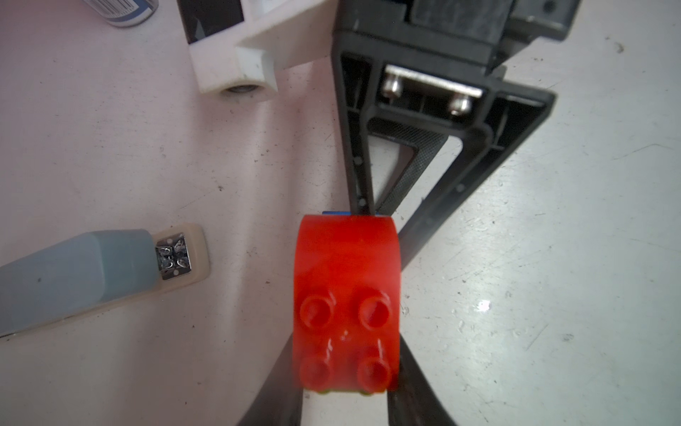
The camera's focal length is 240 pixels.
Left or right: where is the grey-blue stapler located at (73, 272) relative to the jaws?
left
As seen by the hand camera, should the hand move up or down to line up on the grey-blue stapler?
up
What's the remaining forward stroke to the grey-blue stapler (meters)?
0.027 m
